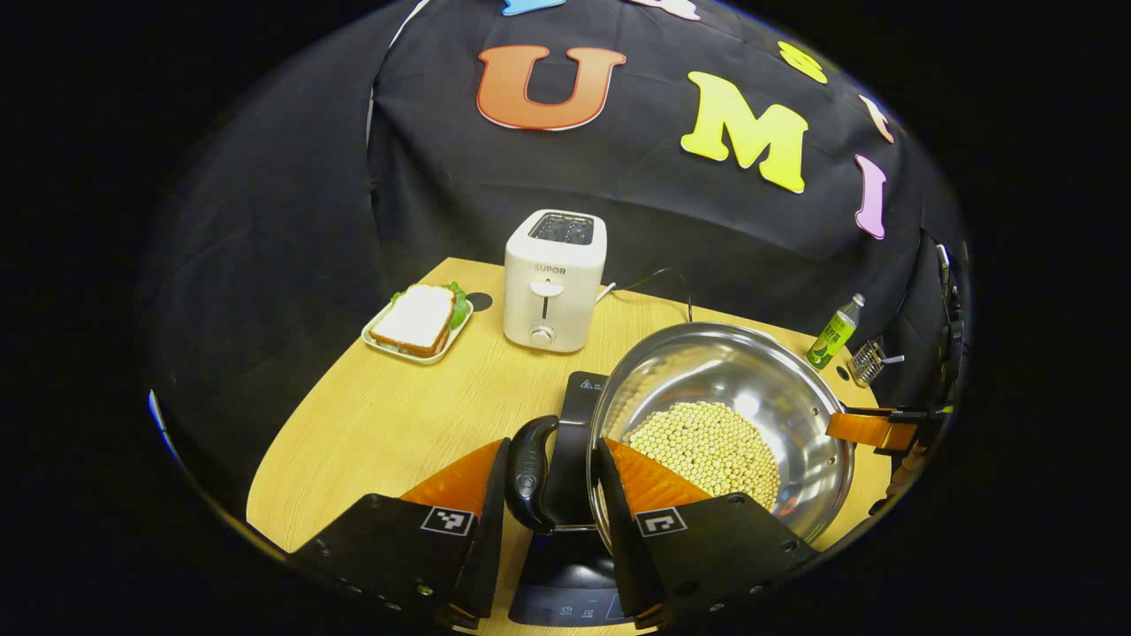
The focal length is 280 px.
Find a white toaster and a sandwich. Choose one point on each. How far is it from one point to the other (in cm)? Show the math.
White toaster: at (555, 246), depth ≈ 31.0 cm
Sandwich: at (413, 328), depth ≈ 32.0 cm
Offset in the image plane ≈ 20.8 cm
Depth offset = 32.0 − 31.0 = 1.0 cm
Distance = √(offset in the image plane² + depth offset²) = √(20.8² + 1.0²) = 20.8 cm
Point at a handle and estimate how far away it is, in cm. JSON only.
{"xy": [527, 466], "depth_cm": 10.7}
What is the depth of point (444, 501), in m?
0.07
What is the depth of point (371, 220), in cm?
50.5
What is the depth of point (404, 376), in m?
0.30
